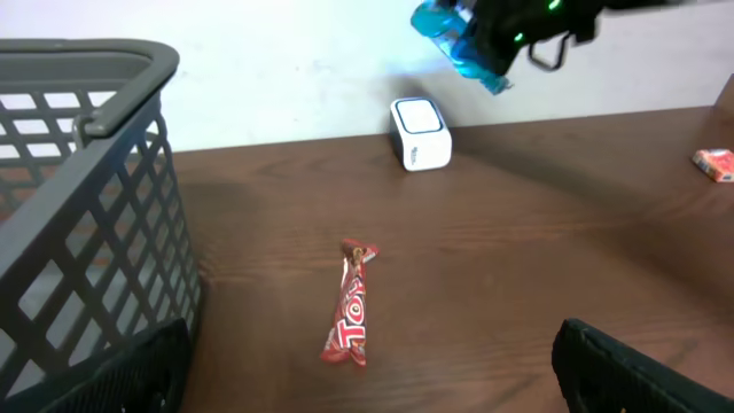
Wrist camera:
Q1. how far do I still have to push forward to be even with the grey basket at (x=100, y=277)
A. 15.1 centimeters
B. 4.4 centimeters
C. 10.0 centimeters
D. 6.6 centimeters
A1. C

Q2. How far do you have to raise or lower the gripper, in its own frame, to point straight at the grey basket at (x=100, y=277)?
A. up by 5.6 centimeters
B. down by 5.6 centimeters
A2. B

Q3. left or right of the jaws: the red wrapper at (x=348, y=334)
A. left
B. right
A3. A

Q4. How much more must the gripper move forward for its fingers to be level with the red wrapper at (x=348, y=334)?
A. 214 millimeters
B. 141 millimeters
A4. A

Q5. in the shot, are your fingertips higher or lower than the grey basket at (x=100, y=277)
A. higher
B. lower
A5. B

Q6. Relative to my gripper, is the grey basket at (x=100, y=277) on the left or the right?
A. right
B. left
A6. B

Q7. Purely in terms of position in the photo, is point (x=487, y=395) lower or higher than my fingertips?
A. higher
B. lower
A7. B

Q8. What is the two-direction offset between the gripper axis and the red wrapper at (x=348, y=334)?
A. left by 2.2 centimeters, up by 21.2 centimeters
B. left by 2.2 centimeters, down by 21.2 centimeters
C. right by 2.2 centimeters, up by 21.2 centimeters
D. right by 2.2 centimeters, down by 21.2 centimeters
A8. B

